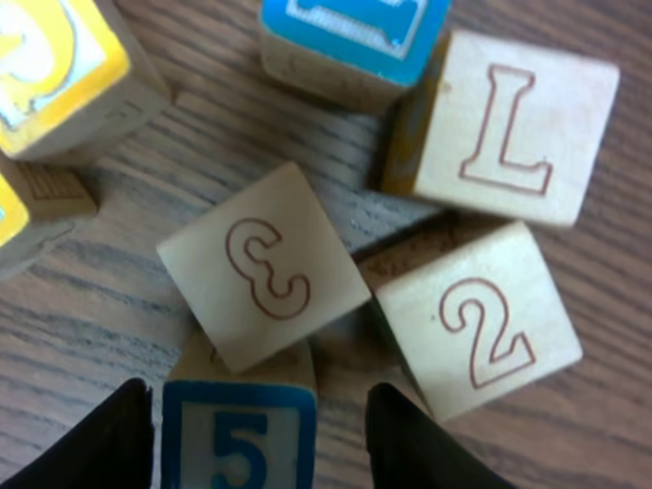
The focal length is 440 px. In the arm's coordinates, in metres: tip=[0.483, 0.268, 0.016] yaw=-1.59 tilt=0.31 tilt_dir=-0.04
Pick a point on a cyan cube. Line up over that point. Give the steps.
Cyan cube: at (348, 48)
Going straight down, the gripper lands at: (269, 404)
Offset right in the image: about 0.014 m
Offset up in the image: about 0.070 m
Image right, in the arm's axes = (cos(yaw), sin(yaw)) = (cos(-1.59), sin(-1.59)) = (-0.019, -1.000)
Image up, in the arm's axes = (-sin(yaw), cos(yaw)) = (1.000, -0.019)
Move = offset right * image right + offset up * image up = 0.014 * (-0.019, -1.000) + 0.070 * (1.000, -0.019) = (0.070, -0.015) m
New position = tip + move = (0.483, 0.268) + (0.070, -0.015) = (0.553, 0.253) m
Distance to move = sqrt(0.070^2 + (-0.015)^2) = 0.072 m
Lined up before the move (within 0.02 m)? 0.072 >= 0.02, so no
